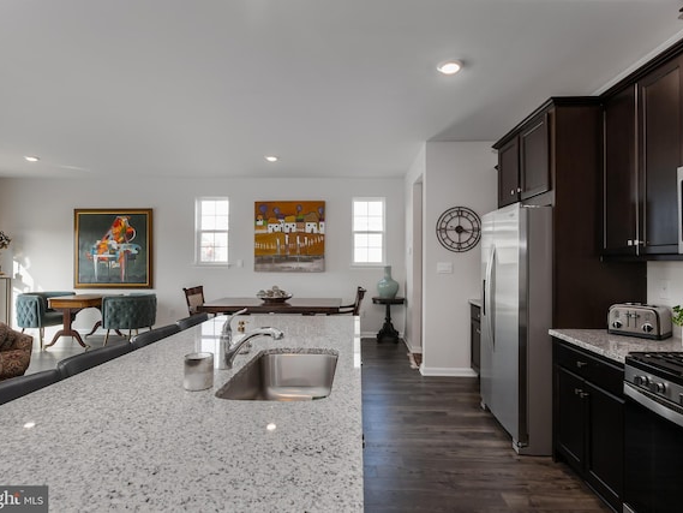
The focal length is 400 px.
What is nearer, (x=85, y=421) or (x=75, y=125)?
(x=85, y=421)

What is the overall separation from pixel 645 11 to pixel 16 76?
13.2ft

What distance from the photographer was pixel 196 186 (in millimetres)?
6562

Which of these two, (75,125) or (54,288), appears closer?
(75,125)

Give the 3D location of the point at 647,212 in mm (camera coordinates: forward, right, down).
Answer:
(2136, 1679, -243)

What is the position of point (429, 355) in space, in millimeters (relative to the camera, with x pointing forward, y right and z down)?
(4251, 948, 1061)

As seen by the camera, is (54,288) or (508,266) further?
(54,288)

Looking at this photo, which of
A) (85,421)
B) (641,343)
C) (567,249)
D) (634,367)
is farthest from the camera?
(567,249)

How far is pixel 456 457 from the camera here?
2521 millimetres

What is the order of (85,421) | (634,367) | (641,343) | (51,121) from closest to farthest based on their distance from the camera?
1. (85,421)
2. (634,367)
3. (641,343)
4. (51,121)

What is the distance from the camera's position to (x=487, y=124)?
3.78m

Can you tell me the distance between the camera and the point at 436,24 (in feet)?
7.23

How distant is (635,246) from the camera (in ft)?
7.25

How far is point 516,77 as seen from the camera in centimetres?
282

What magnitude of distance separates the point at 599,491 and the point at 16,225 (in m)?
8.31

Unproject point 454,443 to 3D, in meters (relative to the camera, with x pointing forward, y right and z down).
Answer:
(2.70, 0.77, 1.28)

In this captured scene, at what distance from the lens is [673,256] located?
1.99 meters

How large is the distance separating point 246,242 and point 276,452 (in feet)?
19.2

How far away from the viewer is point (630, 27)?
2186 mm

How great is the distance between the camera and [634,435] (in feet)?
5.75

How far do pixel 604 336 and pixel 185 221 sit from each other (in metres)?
6.00

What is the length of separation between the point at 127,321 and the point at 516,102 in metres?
5.49

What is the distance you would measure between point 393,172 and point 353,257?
4.86 feet
